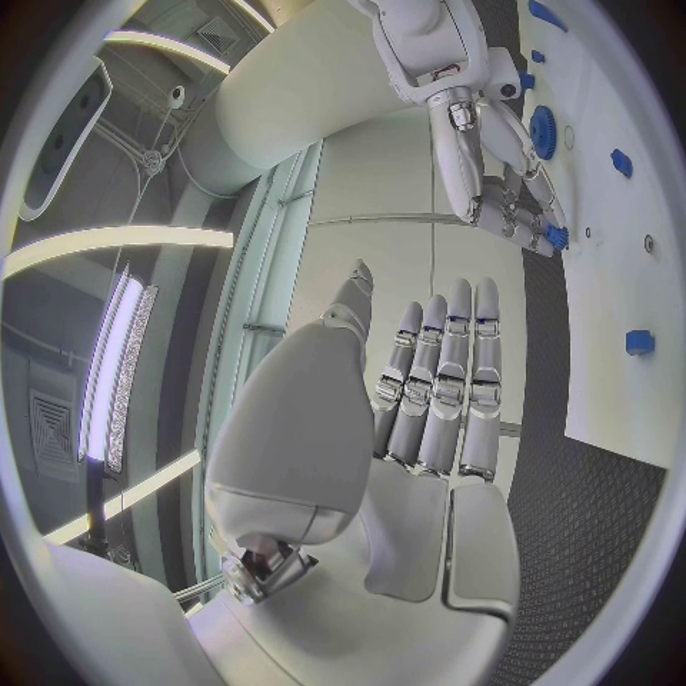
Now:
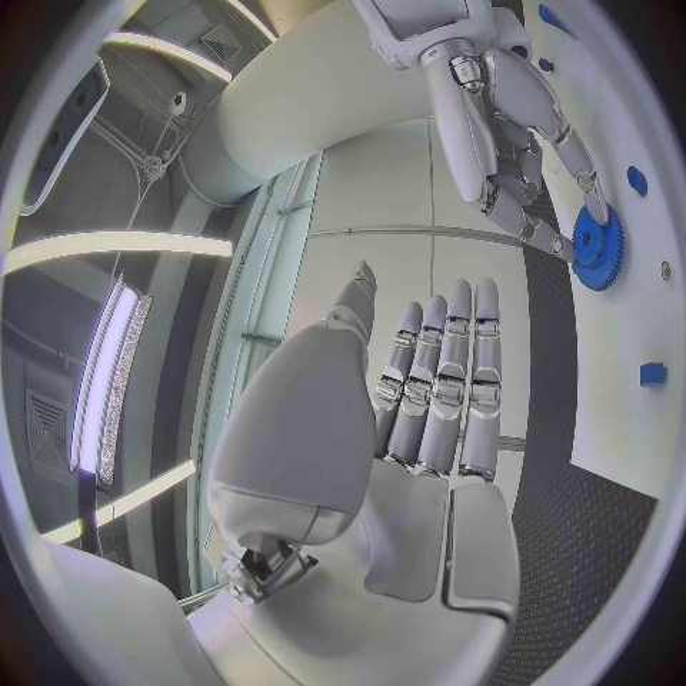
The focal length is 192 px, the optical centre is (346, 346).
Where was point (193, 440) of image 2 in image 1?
[197, 432]
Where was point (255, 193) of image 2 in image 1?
[254, 184]
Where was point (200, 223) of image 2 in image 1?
[201, 215]
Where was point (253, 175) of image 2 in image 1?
[253, 165]
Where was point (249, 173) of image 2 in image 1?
[249, 164]
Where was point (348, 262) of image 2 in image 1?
[347, 251]
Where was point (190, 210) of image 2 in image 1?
[190, 203]
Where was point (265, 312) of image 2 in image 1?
[266, 302]
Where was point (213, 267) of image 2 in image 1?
[214, 259]
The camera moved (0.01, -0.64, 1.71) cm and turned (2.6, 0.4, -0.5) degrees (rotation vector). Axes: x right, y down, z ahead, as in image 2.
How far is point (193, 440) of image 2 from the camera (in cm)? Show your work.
In image 1: (197, 432)
Lens distortion: too large to triangulate
Depth by eye ≈ 123.1 cm
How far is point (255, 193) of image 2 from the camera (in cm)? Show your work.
In image 1: (254, 184)
Lens distortion: too large to triangulate
Depth by eye ≈ 160.9 cm
